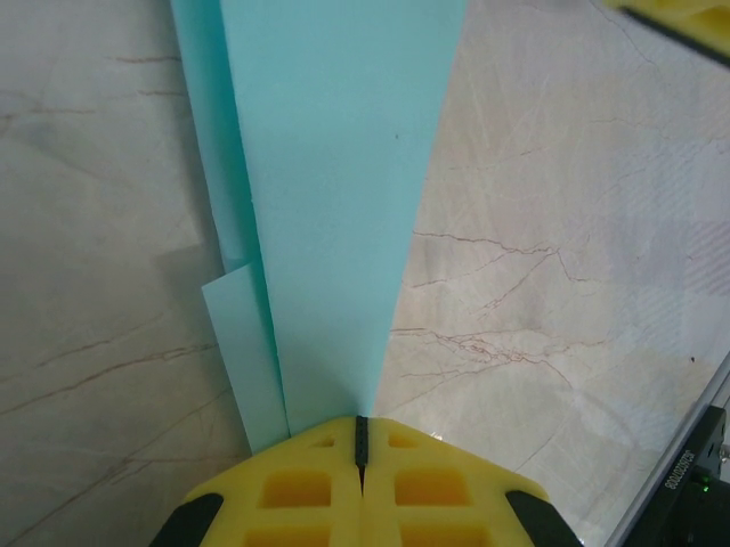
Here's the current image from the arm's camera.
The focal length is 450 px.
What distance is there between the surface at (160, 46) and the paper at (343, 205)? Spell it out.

Four centimetres.

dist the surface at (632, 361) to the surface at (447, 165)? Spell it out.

Seventeen centimetres.

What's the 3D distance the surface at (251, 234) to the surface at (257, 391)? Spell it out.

Three centimetres.

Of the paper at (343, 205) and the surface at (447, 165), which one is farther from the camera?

The surface at (447, 165).

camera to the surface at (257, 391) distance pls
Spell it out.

Eight centimetres.

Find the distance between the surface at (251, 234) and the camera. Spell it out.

Seven centimetres.

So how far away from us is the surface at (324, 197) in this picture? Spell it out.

Eight centimetres.

